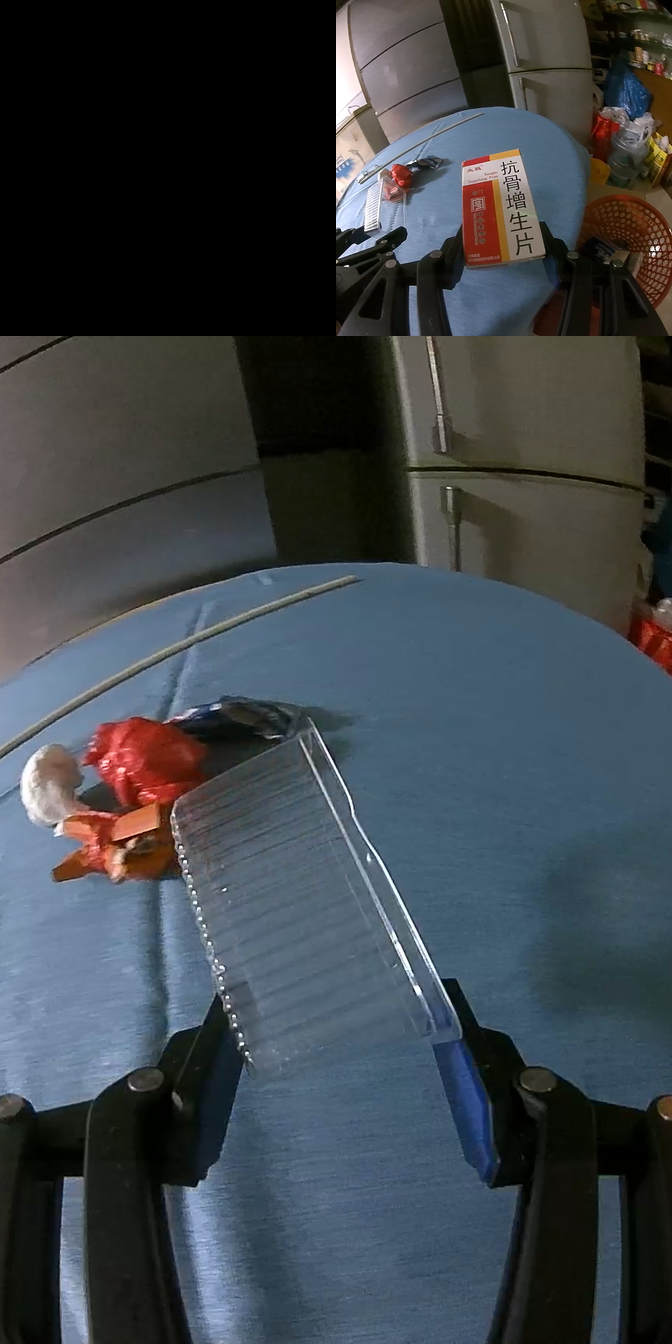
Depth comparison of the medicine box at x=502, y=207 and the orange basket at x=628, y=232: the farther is the orange basket.
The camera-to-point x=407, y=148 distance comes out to 0.55 metres.
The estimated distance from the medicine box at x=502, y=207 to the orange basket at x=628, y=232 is 0.37 metres.
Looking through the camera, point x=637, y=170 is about 0.76 metres away.
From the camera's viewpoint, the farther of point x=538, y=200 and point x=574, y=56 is point x=574, y=56.
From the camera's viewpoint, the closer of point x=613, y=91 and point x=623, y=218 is point x=623, y=218.
